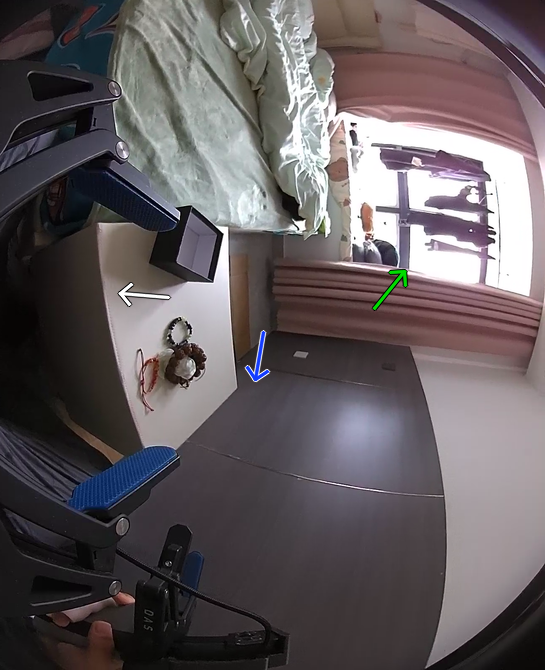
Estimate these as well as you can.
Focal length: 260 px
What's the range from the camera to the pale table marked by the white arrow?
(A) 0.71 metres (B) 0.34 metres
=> B
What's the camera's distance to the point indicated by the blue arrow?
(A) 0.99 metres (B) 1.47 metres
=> B
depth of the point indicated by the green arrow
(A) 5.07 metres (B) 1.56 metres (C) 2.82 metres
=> B
